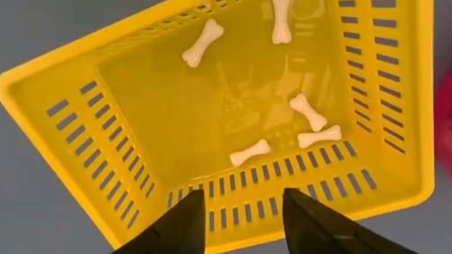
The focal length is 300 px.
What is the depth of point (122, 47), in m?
0.150
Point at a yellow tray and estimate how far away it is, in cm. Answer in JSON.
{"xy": [153, 114], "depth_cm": 17.1}
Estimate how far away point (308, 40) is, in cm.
14.9
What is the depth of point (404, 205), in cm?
13.2
